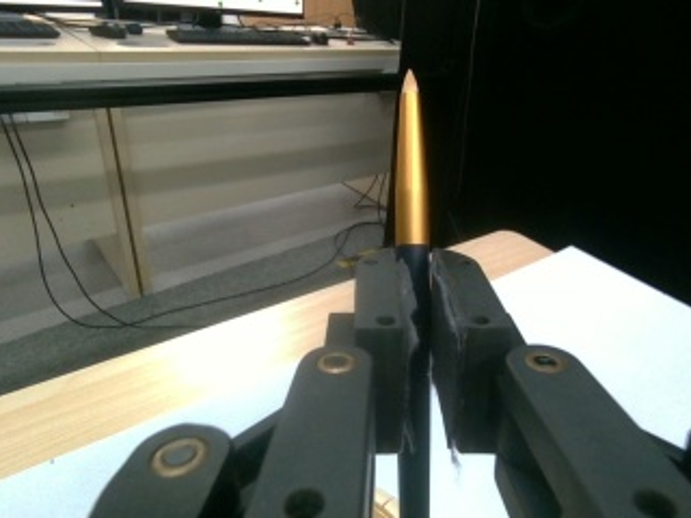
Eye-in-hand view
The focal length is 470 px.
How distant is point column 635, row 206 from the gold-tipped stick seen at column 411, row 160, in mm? 1103mm
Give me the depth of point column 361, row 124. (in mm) 1779mm
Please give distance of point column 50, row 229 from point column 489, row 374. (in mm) 1401mm
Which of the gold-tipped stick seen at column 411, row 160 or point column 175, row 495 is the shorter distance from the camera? point column 175, row 495
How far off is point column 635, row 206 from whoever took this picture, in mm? 1011mm
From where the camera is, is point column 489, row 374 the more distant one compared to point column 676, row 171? no
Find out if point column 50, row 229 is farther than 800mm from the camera yes
